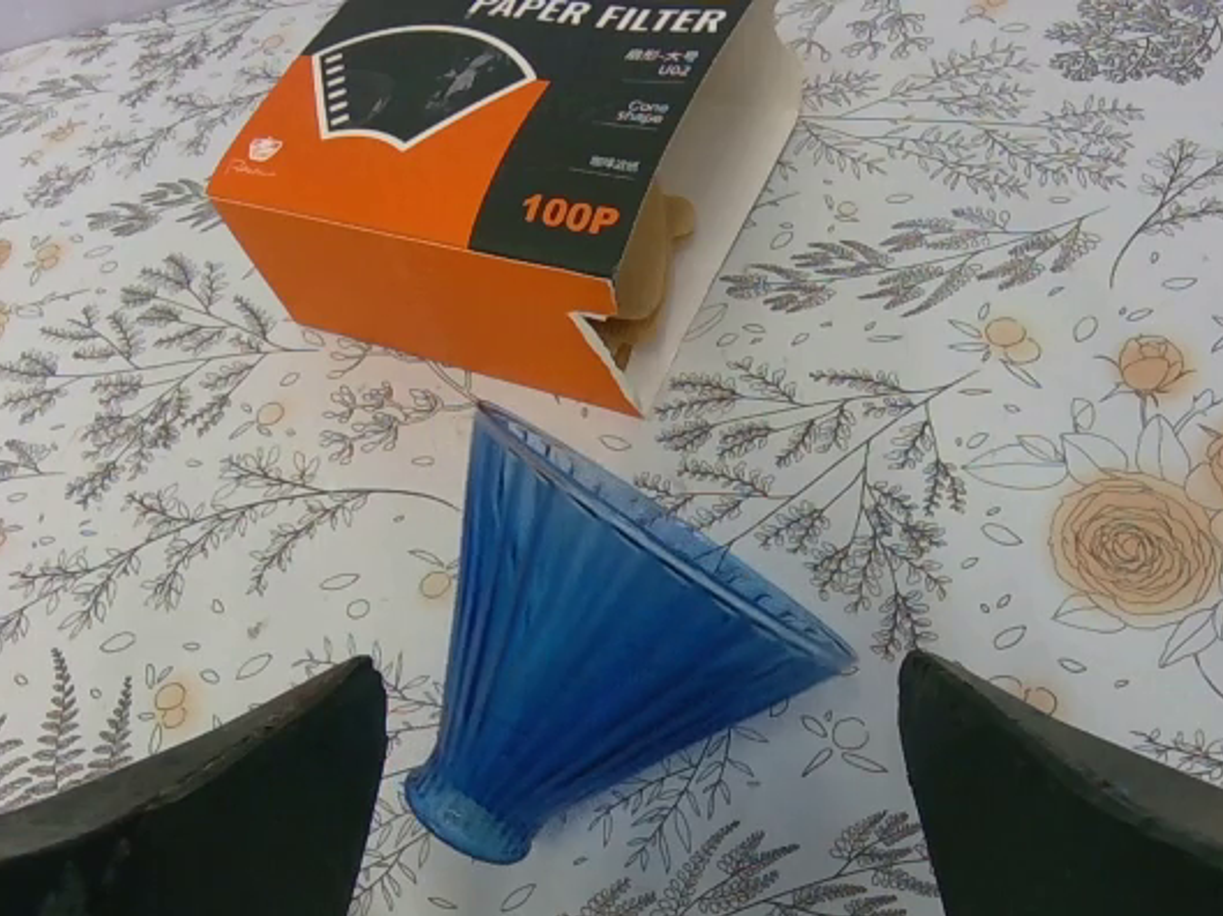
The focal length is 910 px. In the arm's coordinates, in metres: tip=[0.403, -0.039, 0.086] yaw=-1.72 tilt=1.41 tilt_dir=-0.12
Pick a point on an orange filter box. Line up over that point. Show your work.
Orange filter box: pixel (477, 186)
Spot straight below the gripper: (668, 753)
Gap right in the picture: about -0.041 m
Gap up in the picture: about 0.140 m
Picture right, in the arm's axes = (cos(yaw), sin(yaw)) = (cos(-1.72), sin(-1.72)) = (-0.149, -0.989)
Picture up, in the arm's axes = (-sin(yaw), cos(yaw)) = (0.989, -0.149)
Move = gap right * picture right + gap up * picture up = -0.041 * (-0.149, -0.989) + 0.140 * (0.989, -0.149) = (0.145, 0.020) m
Goal = tip + move = (0.403, -0.039) + (0.145, 0.020) = (0.548, -0.019) m
Distance to move = sqrt(0.145^2 + 0.020^2) = 0.146 m
Lined up before moving (within 0.02 m)? 0.146 >= 0.02, so no
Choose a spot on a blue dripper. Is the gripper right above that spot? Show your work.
Blue dripper: pixel (593, 637)
Spot straight below the gripper: (668, 753)
Gap right in the picture: about -0.010 m
Gap up in the picture: about 0.015 m
Picture right, in the arm's axes = (cos(yaw), sin(yaw)) = (cos(-1.72), sin(-1.72)) = (-0.149, -0.989)
Picture up, in the arm's axes = (-sin(yaw), cos(yaw)) = (0.989, -0.149)
Move = gap right * picture right + gap up * picture up = -0.010 * (-0.149, -0.989) + 0.015 * (0.989, -0.149) = (0.016, 0.008) m
Goal = tip + move = (0.403, -0.039) + (0.016, 0.008) = (0.419, -0.031) m
Distance to move = sqrt(0.016^2 + 0.008^2) = 0.018 m
Lined up (within 0.02 m)? 0.018 < 0.02, so yes
